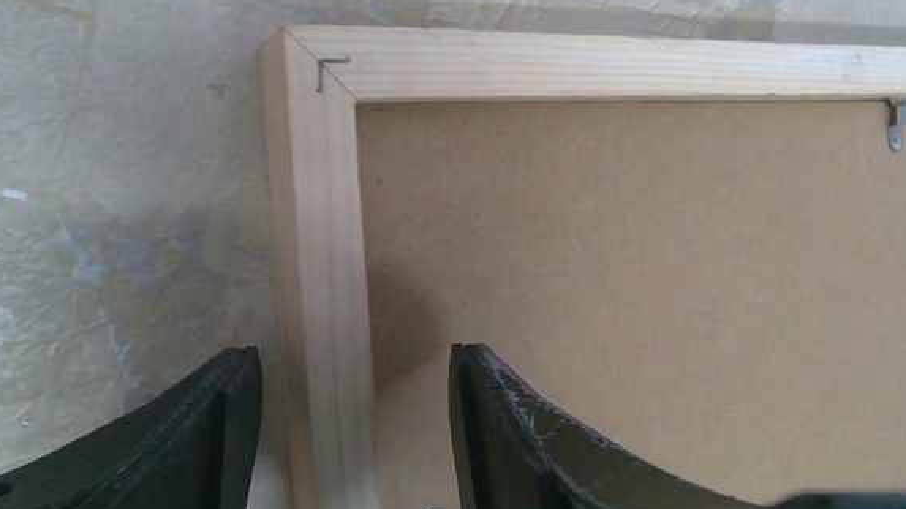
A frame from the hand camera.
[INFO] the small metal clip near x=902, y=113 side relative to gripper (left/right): right
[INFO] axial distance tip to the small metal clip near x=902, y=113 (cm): 10.5
